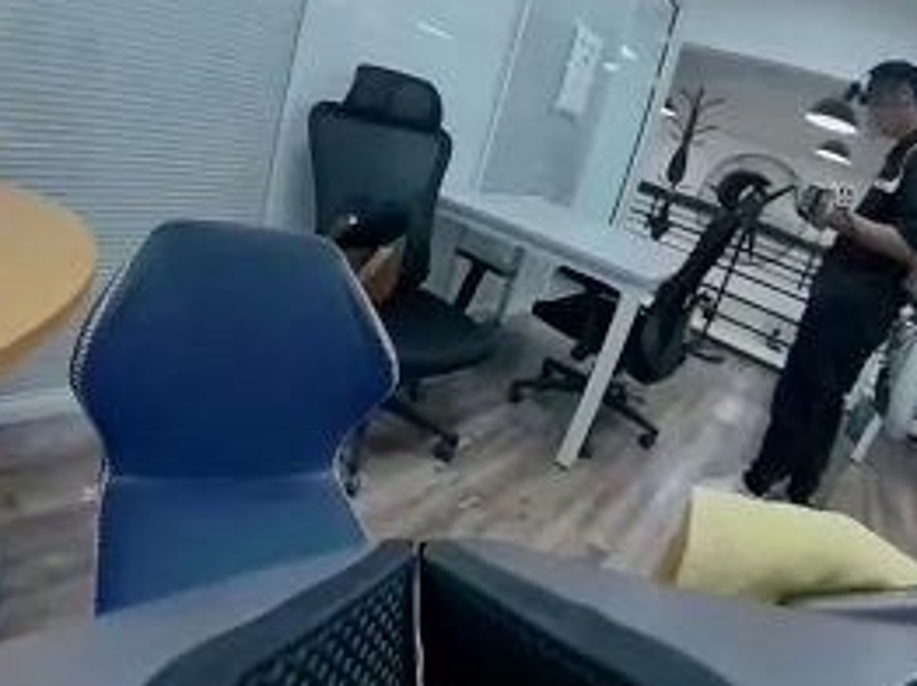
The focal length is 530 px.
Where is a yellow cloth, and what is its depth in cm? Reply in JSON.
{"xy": [747, 547], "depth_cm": 15.1}
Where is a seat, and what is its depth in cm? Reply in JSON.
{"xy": [236, 355], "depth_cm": 71.3}
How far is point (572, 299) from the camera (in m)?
1.942
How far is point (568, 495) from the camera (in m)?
1.592
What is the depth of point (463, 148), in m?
2.147
